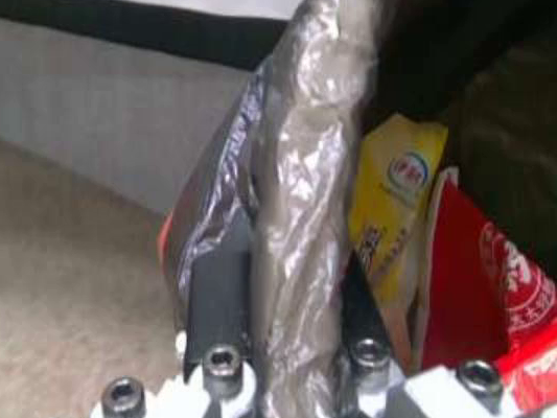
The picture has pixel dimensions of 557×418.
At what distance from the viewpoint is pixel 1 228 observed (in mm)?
511

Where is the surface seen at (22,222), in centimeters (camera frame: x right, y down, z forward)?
(-27.5, 1.0, 51.9)

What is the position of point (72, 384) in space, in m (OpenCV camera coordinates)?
(-0.189, 0.120, 0.446)

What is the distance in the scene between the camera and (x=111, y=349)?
18.46 inches

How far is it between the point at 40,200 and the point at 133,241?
0.364 feet

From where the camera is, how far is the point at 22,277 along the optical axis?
0.487 metres

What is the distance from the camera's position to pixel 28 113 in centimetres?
54.2

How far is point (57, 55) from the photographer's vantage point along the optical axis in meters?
0.491

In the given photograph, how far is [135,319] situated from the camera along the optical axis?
1.625 feet

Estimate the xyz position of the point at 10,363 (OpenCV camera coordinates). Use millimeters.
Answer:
(-249, 108, 446)

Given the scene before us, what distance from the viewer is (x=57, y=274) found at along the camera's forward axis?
1.622ft

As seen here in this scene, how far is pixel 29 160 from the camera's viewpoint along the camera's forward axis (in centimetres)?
56.4

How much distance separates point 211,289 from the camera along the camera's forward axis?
0.117 meters
